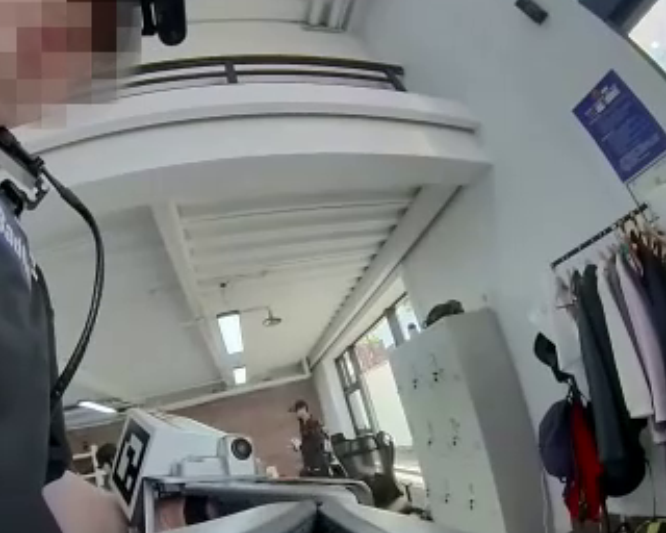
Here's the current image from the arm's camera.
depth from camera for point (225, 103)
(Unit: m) Approx. 1.50 m
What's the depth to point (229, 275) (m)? Approx. 2.85 m
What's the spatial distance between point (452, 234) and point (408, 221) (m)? Approx. 0.46 m
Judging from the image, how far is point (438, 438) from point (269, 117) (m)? Approx. 2.26 m
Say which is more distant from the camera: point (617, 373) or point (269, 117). Point (269, 117)
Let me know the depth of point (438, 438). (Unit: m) Approx. 1.93 m
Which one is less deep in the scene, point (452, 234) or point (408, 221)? Point (452, 234)
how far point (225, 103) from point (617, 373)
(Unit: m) Approx. 2.02 m
